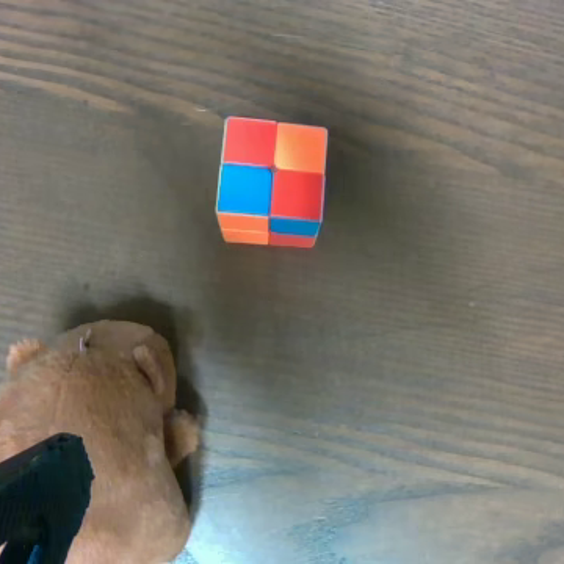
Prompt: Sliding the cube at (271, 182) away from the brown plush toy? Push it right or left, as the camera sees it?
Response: Right.

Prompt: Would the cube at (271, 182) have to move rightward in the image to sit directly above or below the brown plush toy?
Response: No.

